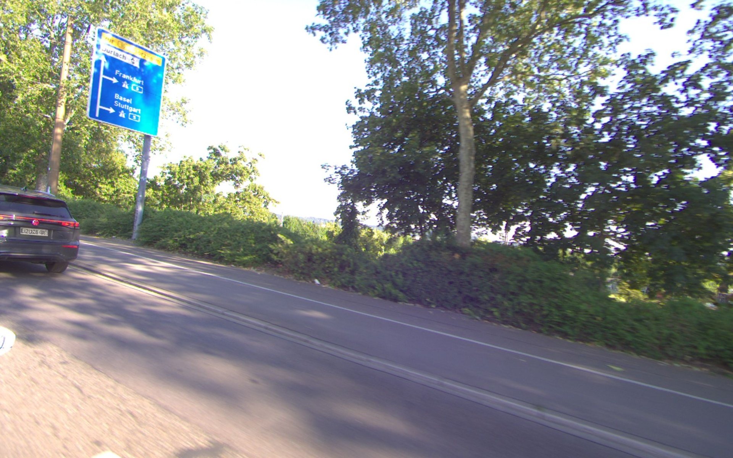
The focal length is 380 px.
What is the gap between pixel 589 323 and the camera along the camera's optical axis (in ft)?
24.4

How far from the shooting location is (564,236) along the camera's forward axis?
436 inches

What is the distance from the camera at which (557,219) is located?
11.4 m

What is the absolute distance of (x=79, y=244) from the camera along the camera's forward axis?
7.10 metres

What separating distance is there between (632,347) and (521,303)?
2.05 meters

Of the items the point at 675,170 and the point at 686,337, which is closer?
the point at 686,337

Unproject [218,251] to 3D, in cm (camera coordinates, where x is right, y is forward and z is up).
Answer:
(-519, 1302, -40)

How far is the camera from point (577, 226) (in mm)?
10653

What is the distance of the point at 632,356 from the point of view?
270 inches

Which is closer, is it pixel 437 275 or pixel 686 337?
pixel 686 337

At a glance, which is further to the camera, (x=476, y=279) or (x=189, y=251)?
(x=189, y=251)

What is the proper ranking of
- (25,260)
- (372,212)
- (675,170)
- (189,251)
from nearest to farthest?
(25,260)
(675,170)
(189,251)
(372,212)

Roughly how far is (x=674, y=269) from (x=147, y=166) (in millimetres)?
31688

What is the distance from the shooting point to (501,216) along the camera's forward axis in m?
11.9

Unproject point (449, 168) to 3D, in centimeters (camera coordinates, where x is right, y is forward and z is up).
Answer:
(316, 1464, 264)

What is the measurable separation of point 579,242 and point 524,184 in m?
2.15

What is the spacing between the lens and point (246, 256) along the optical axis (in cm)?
1246

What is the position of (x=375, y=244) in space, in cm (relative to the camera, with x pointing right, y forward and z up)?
(38, 2043, -29)

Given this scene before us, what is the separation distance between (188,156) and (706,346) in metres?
35.9

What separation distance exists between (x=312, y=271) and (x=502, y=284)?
542 centimetres

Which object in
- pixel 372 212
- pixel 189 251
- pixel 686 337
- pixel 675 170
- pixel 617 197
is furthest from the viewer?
pixel 372 212

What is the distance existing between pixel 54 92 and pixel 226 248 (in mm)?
18220

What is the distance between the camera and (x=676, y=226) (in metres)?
8.38
